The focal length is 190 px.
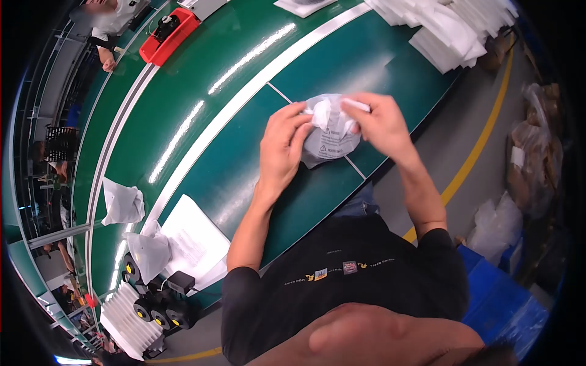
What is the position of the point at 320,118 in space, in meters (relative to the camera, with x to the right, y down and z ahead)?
(0.049, -0.111, 0.282)

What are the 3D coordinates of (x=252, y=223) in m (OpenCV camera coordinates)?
(-0.073, 0.069, 0.351)

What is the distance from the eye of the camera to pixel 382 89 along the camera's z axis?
0.48 metres

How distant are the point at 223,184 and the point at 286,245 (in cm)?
23.0

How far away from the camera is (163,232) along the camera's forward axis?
52.6cm

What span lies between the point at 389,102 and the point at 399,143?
6.2 cm

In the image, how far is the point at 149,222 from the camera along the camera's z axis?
20.60 inches

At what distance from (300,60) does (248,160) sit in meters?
0.31

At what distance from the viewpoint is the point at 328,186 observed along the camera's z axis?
441mm

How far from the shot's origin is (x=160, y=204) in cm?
51.5

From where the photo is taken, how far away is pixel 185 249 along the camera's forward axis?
20.34 inches

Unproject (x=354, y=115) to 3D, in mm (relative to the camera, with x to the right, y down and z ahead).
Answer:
(99, -113, 262)

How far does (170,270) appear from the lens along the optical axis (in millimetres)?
535

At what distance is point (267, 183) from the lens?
0.32m

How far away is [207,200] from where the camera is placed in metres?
0.49
